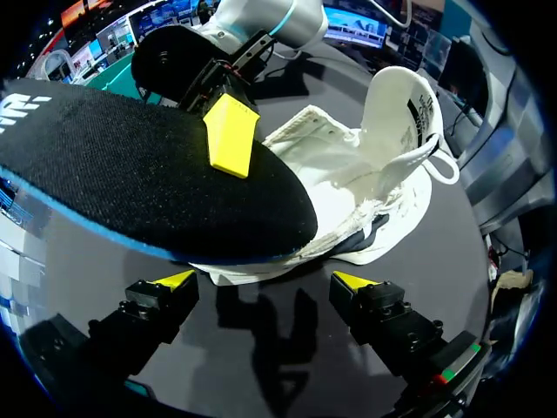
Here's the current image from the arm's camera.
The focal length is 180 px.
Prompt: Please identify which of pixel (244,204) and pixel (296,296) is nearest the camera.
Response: pixel (244,204)

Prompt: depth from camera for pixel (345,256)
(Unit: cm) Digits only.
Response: 17.3

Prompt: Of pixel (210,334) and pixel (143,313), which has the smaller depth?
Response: pixel (143,313)

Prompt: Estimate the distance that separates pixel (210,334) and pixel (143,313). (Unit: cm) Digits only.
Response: 13.4

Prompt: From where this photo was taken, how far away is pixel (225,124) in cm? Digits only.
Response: 7.8

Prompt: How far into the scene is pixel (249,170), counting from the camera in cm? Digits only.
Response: 9.4

